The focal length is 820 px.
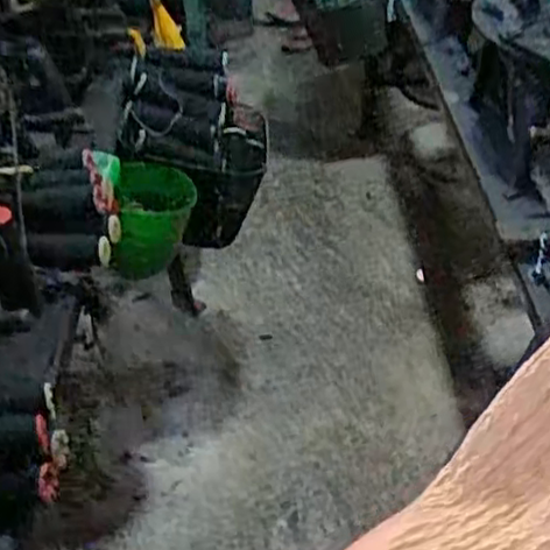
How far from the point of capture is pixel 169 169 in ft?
4.415

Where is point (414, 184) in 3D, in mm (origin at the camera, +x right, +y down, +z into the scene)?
(376, -242, 2199)

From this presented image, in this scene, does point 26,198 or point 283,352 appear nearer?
point 26,198

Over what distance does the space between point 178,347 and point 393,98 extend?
858 millimetres

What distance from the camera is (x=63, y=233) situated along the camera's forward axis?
44.96 inches

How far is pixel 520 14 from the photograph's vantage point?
1218 mm

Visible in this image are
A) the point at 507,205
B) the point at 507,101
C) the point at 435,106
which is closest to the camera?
the point at 507,205

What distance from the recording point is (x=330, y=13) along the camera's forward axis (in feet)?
5.759

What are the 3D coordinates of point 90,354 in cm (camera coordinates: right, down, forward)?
(-40.2, 17.6, 182.1)

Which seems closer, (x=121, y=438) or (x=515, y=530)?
(x=515, y=530)

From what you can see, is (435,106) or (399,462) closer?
(399,462)

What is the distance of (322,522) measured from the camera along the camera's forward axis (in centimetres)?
150.6

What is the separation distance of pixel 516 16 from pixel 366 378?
0.808m

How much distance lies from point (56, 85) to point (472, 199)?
1.138 metres

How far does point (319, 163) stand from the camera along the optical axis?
215.3cm

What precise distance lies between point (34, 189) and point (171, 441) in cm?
71.0

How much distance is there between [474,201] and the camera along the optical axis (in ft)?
7.076

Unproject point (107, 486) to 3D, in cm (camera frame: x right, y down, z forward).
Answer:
(-32.9, 41.8, 162.0)

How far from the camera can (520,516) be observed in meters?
0.250

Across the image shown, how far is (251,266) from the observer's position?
2023 millimetres

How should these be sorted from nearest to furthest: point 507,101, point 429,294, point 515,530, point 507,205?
point 515,530 → point 507,205 → point 507,101 → point 429,294

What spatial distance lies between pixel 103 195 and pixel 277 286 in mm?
809

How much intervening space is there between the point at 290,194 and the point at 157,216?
0.887 metres
